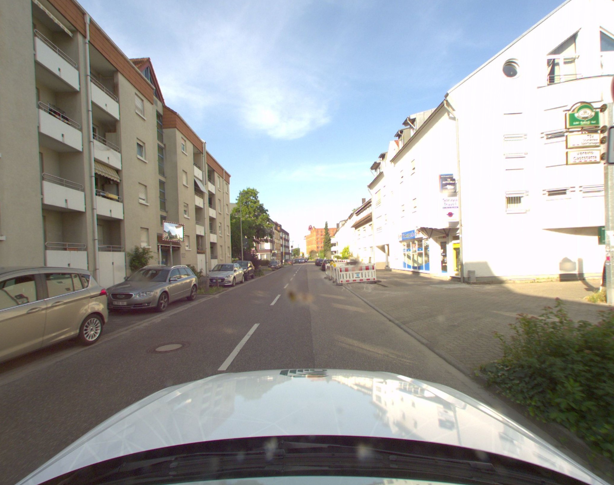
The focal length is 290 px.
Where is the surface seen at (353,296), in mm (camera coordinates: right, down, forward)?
(1864, 2177, 11570)

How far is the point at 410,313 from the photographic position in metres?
7.83

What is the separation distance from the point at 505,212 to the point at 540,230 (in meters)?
1.87

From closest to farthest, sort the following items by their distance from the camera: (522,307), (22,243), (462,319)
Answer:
(462,319) < (522,307) < (22,243)

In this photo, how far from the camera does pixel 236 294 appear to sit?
13.5 metres

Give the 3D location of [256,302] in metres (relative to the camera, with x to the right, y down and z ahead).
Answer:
(-1.89, 2.22, 10.58)

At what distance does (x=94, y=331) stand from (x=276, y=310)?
4.52 meters

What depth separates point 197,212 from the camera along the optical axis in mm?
29223

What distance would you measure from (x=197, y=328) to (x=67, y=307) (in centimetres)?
257

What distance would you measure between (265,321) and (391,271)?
20.7m

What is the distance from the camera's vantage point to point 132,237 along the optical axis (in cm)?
1690

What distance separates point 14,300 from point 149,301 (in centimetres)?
331

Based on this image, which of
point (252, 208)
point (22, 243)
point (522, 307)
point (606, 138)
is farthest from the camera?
point (252, 208)

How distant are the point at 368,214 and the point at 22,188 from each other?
31670 millimetres

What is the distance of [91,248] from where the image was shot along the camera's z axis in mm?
13554

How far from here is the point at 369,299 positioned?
10728mm

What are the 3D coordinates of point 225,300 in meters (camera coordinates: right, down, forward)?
(-3.39, 2.39, 11.86)

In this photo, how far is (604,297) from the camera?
7.96 meters

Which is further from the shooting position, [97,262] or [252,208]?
[252,208]

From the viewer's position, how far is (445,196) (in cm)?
1637

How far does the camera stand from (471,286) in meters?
12.9

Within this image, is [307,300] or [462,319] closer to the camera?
[462,319]

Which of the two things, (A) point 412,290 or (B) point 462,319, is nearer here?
(B) point 462,319
